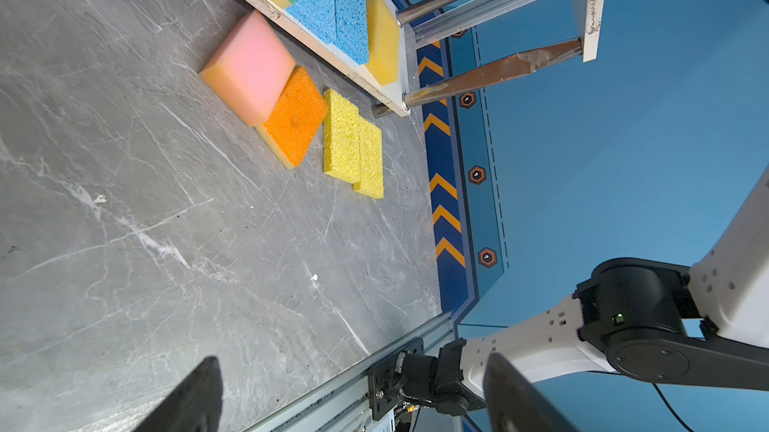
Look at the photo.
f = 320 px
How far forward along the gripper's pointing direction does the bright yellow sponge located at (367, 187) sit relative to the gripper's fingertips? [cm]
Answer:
approx. 42.0 cm
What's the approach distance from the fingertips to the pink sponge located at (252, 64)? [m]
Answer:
approx. 0.297 m
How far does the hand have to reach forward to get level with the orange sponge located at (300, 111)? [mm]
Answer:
approx. 347 mm
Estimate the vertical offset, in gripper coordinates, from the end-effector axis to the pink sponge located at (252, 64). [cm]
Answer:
up by 4.4 cm
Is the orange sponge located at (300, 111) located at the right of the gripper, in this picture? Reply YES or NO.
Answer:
NO
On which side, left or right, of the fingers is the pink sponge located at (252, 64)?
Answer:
left
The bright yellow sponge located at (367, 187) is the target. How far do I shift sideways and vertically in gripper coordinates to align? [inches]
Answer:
right by 1.1 in and down by 5.9 in
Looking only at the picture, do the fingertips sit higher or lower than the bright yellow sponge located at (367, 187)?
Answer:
lower
